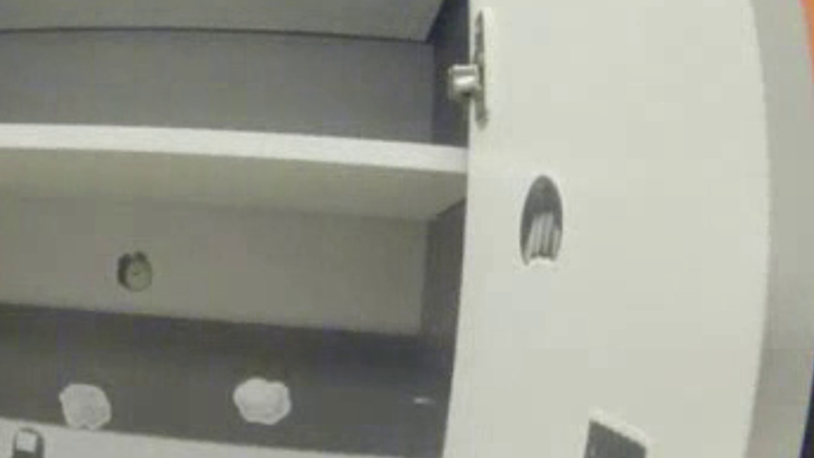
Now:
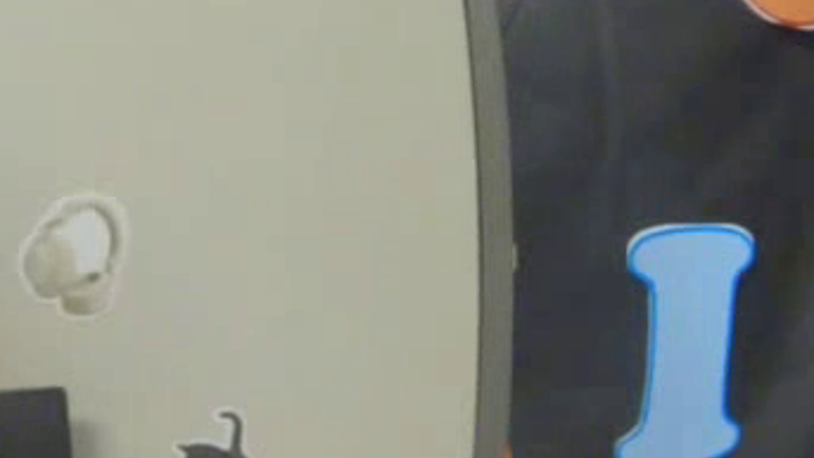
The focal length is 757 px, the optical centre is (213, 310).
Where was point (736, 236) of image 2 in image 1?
hidden
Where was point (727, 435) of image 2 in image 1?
out of view
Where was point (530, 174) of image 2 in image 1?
hidden
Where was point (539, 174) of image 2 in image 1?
hidden
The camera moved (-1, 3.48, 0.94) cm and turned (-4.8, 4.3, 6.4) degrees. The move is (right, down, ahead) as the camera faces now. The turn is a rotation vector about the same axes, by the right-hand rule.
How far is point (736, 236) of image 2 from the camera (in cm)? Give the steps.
Same point in image 1: hidden, so can't triangulate
Depth by eye ~ 64.7 cm
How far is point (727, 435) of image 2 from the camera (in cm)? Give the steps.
Same point in image 1: out of view, so can't triangulate
Depth by eye ~ 68.2 cm
